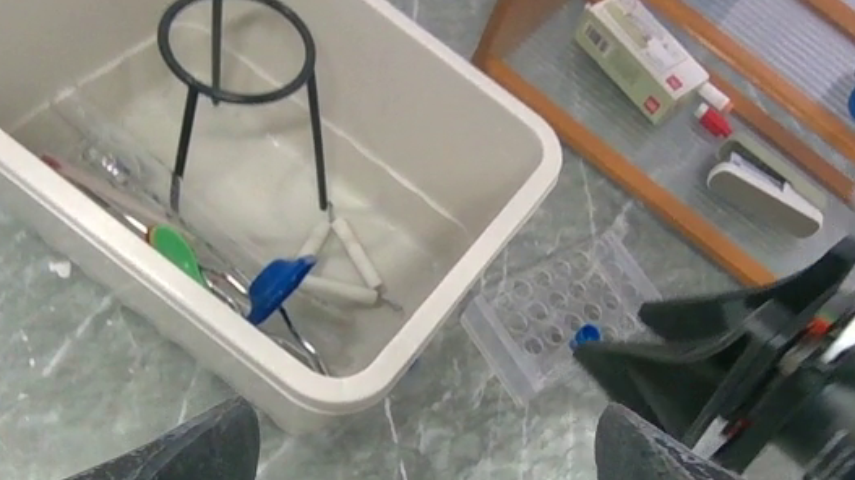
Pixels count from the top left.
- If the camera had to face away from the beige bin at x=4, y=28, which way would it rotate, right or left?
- right
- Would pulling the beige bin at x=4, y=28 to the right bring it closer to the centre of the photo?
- yes
